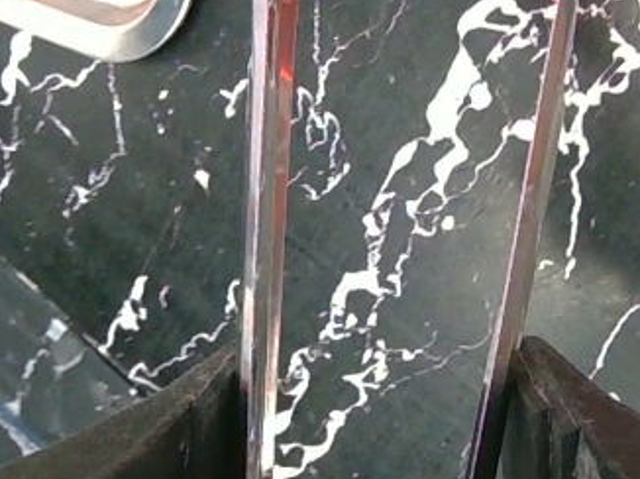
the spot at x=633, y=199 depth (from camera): 227mm
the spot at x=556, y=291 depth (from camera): 245mm
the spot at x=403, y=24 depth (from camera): 251mm
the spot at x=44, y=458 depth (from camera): 90mm
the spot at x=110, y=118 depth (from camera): 316mm
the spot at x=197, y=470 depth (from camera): 97mm
